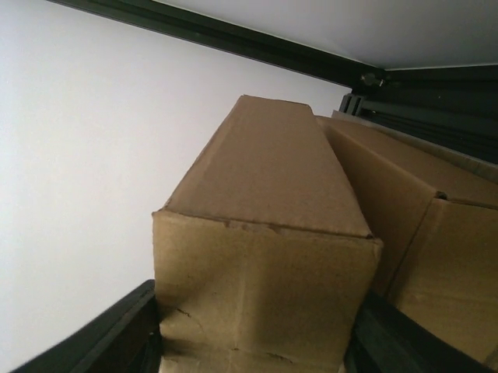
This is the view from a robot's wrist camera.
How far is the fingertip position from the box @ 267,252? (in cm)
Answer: ~3.5cm
